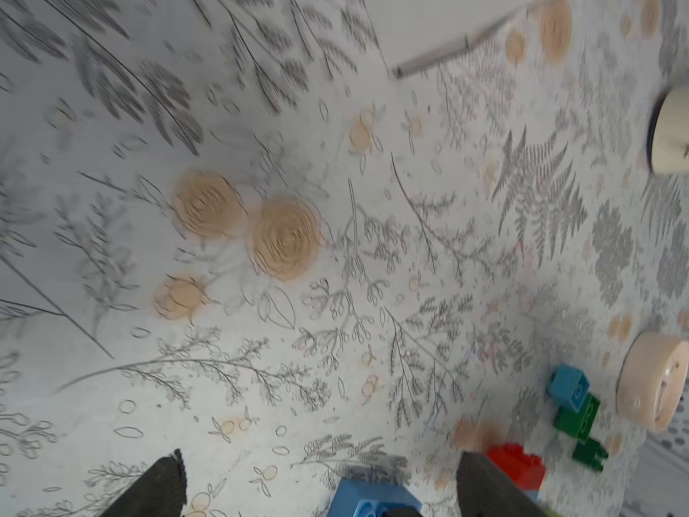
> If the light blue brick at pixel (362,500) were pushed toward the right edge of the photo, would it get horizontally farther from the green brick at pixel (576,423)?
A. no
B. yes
A.
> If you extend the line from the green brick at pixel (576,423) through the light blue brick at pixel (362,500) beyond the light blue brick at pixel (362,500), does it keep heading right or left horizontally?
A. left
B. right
A.
